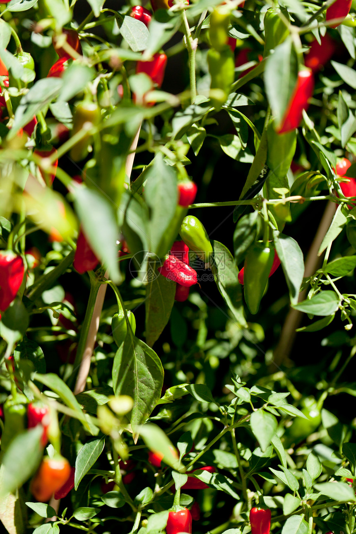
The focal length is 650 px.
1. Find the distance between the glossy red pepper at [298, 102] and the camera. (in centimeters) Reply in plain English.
Looking through the camera, the glossy red pepper at [298, 102] is about 36.6 centimeters away.
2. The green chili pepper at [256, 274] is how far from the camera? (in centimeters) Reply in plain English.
The photo places the green chili pepper at [256, 274] at a depth of 43.6 centimeters.
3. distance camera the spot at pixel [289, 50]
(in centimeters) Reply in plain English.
The spot at pixel [289, 50] lies at roughly 33.2 centimeters from the camera.
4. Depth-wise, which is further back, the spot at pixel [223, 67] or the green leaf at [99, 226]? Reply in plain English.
Comparing the green leaf at [99, 226] and the spot at pixel [223, 67], the more distant object is the spot at pixel [223, 67].
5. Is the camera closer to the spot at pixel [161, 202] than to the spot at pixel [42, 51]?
Yes.
